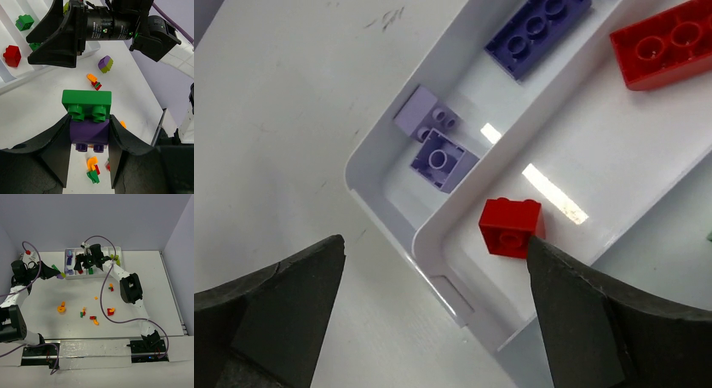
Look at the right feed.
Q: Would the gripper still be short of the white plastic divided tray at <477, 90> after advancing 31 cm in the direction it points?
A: no
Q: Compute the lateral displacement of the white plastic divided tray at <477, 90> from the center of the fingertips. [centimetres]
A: right by 2.7 cm
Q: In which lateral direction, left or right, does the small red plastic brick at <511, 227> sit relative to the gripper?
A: right
